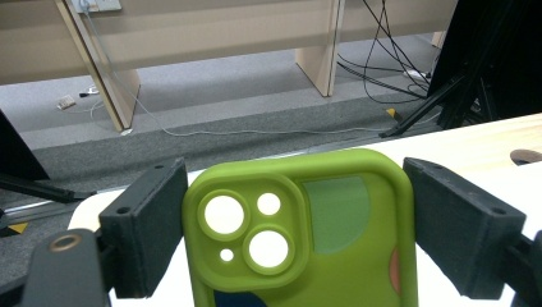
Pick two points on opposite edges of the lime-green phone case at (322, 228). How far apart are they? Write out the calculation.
Physical span ≈ 7.3 cm
Edge pixels: (184, 228), (413, 228)
Apparent span = 413 - 184 = 229 px
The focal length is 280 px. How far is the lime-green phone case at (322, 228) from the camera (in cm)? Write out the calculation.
Distance = focal length × physical span / apparent span = 280 × 7.3 / 229 = 8.9 cm
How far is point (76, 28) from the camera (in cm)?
117.9
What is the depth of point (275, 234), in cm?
8.8
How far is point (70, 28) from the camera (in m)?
1.170
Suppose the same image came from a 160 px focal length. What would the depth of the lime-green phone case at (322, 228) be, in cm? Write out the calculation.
Distance = focal length × physical span / apparent span = 160 × 7.3 / 229 = 5.1 cm
